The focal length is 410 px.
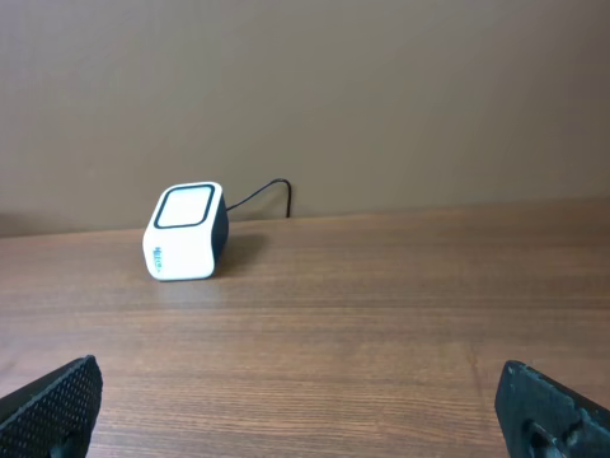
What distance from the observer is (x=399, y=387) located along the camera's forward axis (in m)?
0.322

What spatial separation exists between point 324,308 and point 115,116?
1.446 feet

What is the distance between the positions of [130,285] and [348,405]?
13.24 inches

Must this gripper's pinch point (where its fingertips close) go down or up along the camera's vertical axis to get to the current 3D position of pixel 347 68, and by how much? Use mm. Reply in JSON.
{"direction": "up", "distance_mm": 246}

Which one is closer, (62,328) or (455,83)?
(62,328)

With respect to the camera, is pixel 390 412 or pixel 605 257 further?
pixel 605 257

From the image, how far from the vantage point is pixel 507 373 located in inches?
3.61

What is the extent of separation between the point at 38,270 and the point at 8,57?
1.040 ft

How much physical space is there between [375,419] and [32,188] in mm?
688

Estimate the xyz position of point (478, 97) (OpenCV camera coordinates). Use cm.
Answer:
(22.7, -17.2, 53.9)

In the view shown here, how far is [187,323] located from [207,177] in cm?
27.9

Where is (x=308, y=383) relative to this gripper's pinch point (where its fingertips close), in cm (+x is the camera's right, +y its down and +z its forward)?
(0.4, 9.2, 24.3)

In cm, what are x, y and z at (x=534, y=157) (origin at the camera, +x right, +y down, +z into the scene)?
(31.4, -9.8, 56.5)

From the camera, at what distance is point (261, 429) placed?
0.994 feet

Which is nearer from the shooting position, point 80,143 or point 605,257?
point 605,257

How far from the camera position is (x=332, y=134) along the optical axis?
0.585 m

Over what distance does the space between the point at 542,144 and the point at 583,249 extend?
0.551ft

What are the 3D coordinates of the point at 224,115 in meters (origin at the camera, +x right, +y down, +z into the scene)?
(-0.117, -0.164, 0.593)

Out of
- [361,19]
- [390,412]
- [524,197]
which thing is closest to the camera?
[390,412]

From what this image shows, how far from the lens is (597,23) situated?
48.6 centimetres

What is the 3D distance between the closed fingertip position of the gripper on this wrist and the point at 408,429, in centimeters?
23.2

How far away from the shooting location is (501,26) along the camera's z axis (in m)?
0.499

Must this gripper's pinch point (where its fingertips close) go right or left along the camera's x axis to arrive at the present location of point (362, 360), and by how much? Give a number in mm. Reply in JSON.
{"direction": "right", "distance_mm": 51}

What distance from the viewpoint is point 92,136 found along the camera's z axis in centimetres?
63.7

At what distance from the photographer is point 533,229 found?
20.34 inches

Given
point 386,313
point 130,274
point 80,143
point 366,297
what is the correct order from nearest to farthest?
point 386,313, point 366,297, point 130,274, point 80,143

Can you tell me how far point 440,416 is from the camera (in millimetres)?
294
